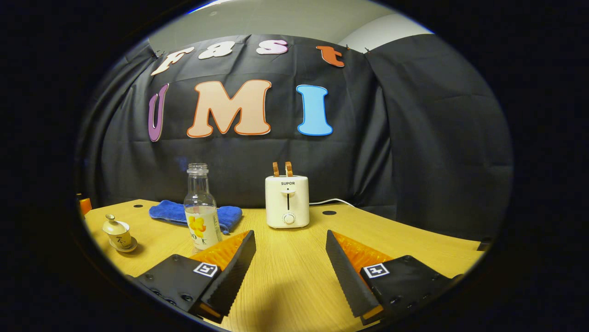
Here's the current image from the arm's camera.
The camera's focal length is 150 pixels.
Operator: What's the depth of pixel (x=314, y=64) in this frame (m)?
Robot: around 0.602 metres
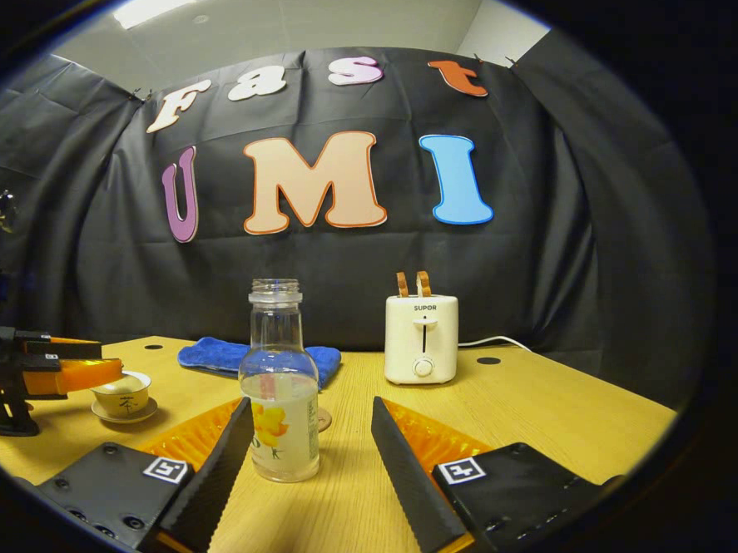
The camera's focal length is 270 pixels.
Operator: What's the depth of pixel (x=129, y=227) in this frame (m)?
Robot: around 0.747 metres
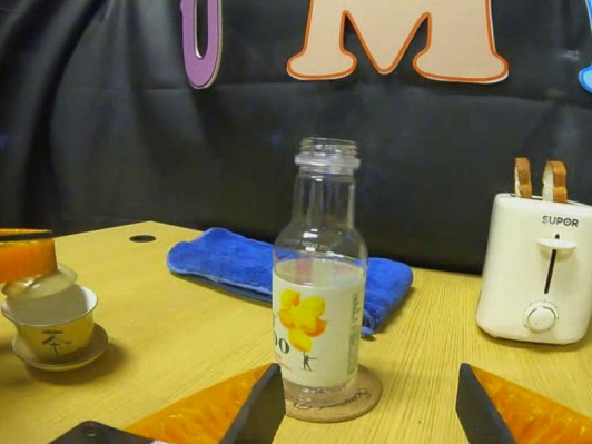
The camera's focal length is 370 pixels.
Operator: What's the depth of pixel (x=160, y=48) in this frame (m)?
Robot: around 0.829 metres
